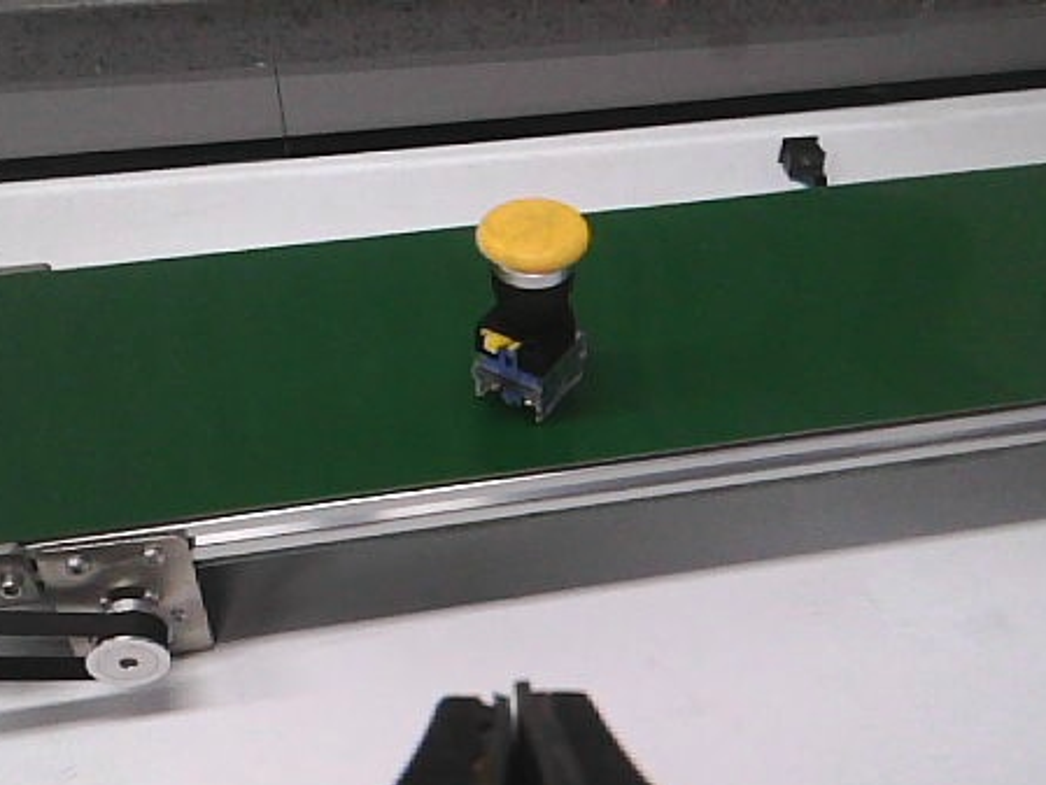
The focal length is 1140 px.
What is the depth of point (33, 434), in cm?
41.5
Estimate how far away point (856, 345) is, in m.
0.448
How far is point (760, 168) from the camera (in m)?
0.652
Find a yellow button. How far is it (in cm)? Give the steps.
Position in the image: (529, 234)
Edge pixels: (476, 236), (588, 236)
Span in the image = 588 - 476 = 112 px
Physical span ≈ 3.7 cm
Distance from the camera = focal length × physical span / span in the image = 1140 × 3.7 / 112 = 37.7 cm
